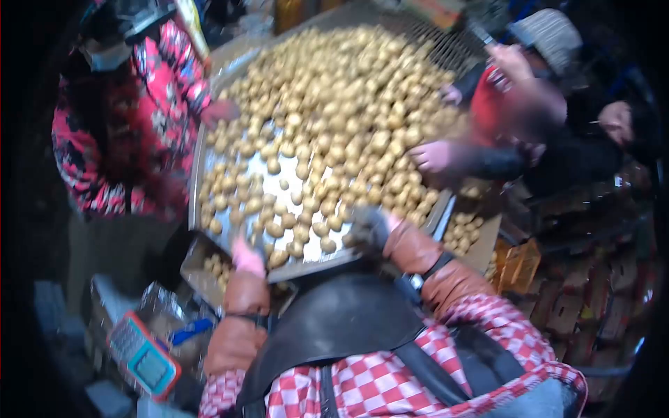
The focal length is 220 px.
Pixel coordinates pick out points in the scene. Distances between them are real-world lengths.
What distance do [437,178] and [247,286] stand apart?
62.9cm

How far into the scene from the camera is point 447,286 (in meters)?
0.36

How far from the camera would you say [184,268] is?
62.3cm

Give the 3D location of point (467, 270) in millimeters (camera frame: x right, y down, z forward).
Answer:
(235, 122, 365)

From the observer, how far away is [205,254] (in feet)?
2.46

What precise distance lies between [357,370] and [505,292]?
3.385 feet

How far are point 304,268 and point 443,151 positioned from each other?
0.53 metres

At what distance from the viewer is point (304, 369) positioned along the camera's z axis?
163mm

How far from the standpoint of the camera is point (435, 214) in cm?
66.0

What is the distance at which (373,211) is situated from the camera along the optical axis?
479mm

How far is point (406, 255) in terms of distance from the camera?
414 mm

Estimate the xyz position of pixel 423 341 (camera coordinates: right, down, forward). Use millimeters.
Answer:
(77, 136, 181)

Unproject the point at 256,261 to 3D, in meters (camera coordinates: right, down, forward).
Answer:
(-0.215, 0.123, 0.457)

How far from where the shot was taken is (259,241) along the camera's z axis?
19.90 inches

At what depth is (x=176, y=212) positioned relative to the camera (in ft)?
2.08

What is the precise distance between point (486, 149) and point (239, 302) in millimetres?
758

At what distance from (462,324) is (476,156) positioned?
504mm
